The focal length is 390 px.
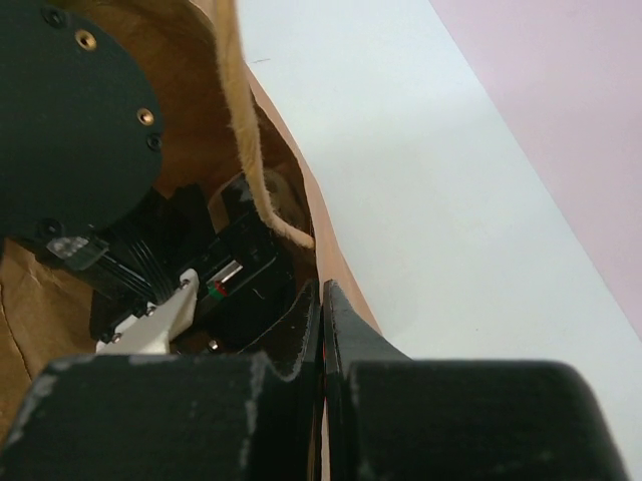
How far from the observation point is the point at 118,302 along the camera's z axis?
0.192 m

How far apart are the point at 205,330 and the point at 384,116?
500 millimetres

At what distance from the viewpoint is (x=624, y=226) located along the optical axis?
59.4 centimetres

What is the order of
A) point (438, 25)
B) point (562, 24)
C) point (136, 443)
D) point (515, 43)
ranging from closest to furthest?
point (136, 443) < point (562, 24) < point (515, 43) < point (438, 25)

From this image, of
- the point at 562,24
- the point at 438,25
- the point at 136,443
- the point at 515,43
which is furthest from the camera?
the point at 438,25

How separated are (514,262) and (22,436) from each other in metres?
0.647

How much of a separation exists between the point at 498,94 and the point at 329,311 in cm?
72.2

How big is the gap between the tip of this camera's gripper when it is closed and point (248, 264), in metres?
0.055

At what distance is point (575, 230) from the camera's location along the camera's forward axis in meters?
0.665

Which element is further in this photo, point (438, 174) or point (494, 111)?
point (494, 111)

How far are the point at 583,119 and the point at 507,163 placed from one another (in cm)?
12.4

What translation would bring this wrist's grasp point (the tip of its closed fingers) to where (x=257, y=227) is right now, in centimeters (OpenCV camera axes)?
(-3.2, -2.2, 5.0)

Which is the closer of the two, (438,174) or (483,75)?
(438,174)

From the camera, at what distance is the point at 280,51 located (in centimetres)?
58.7

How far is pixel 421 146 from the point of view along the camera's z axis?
615 millimetres

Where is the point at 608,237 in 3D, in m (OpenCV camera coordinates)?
(0.460, 0.002, 0.621)

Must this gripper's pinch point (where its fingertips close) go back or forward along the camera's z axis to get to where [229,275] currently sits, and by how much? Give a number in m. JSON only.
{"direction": "forward", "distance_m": 0.041}

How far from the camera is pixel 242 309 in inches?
7.81

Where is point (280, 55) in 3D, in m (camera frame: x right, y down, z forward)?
(-0.062, -0.270, 0.585)

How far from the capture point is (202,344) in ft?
0.639

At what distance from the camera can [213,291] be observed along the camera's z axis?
0.188 meters

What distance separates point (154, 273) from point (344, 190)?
0.380 meters

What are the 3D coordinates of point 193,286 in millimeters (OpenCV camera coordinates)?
(-61, 23, 185)

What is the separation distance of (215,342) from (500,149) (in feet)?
2.060

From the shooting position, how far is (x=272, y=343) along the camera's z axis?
8.8 cm

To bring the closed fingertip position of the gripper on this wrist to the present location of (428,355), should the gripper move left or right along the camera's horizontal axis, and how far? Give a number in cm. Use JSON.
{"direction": "right", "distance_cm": 13.6}

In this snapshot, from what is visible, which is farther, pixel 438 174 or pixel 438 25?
pixel 438 25
